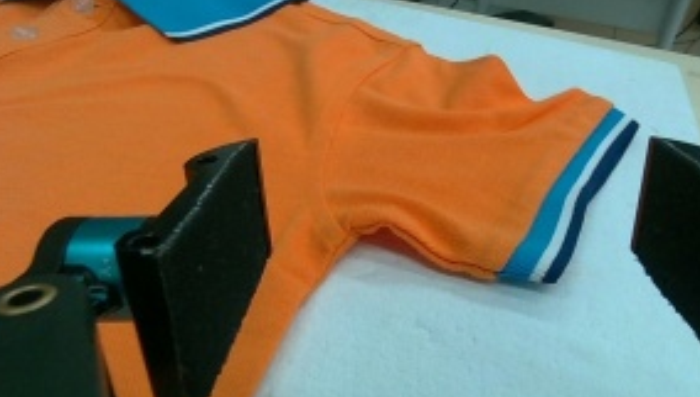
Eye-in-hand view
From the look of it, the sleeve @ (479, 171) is 21.8cm from the camera.
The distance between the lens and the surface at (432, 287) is 17.4cm.
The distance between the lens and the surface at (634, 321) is 16.4cm.
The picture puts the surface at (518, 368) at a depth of 15.0cm.
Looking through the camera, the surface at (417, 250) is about 18.8cm away.
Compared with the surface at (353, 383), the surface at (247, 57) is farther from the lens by 15.5cm.
